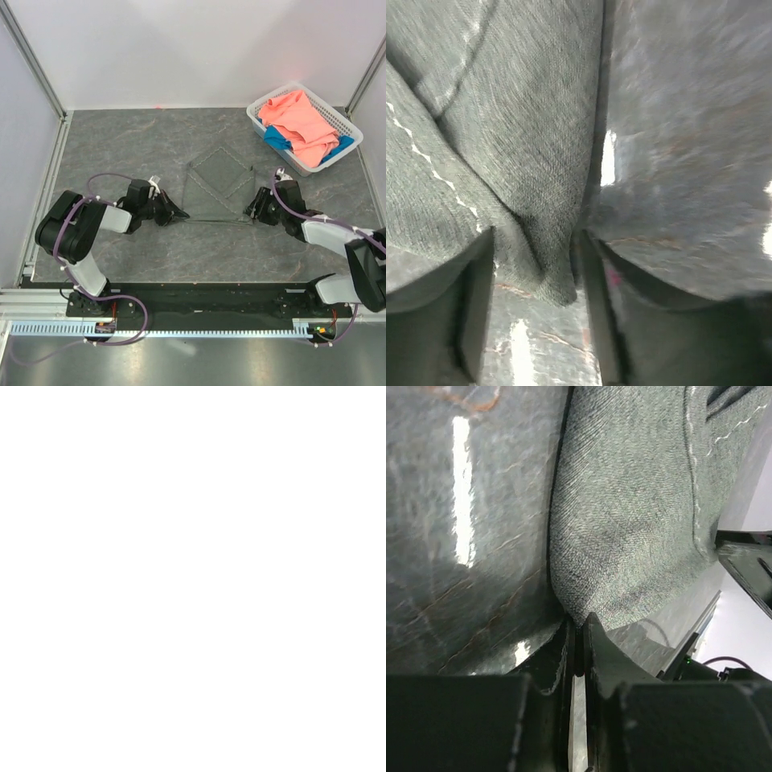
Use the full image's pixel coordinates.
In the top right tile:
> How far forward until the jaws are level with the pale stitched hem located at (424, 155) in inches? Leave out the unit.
2.5
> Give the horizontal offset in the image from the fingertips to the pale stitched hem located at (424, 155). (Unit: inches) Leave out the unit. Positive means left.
+2.7
